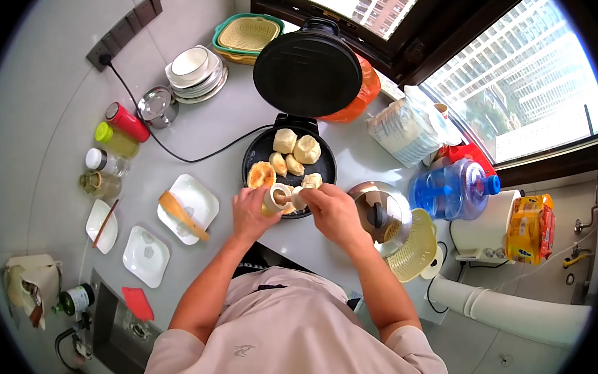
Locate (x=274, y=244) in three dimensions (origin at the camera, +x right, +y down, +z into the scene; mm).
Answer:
(-153, 357, 1257)

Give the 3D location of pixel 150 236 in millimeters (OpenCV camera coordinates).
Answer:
(-487, 161, 545)

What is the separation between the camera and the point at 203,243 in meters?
0.577

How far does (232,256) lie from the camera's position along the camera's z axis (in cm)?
42.0

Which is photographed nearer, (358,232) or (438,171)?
(358,232)

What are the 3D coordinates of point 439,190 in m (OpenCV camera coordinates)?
(0.513, 0.011, 0.641)

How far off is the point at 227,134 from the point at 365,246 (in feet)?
2.048

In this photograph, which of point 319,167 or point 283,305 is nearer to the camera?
point 283,305

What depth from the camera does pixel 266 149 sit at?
25.13 inches

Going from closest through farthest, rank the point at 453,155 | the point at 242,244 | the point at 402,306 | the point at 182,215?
1. the point at 402,306
2. the point at 242,244
3. the point at 182,215
4. the point at 453,155

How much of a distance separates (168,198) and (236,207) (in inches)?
10.24

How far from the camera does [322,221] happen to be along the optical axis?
0.383 meters

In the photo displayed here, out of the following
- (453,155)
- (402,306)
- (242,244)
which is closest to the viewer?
(402,306)

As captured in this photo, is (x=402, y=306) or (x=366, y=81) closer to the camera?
(x=402, y=306)

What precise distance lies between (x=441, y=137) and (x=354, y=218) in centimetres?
44.0

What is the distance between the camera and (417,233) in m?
0.707

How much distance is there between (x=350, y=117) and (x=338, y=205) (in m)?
0.455

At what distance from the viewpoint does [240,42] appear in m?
0.694

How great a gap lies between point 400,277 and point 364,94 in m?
0.651

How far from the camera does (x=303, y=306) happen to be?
364mm

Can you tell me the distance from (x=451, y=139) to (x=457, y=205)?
211mm

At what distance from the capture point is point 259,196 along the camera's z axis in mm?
475

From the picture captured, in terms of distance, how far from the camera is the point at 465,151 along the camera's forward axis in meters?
0.580
